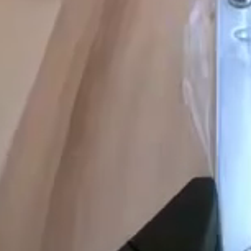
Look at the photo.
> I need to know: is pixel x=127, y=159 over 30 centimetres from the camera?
No
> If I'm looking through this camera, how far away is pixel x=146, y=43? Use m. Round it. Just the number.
0.17
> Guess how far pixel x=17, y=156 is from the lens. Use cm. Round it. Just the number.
15
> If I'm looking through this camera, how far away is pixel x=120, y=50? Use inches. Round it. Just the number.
7
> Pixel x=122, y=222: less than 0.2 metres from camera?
Yes
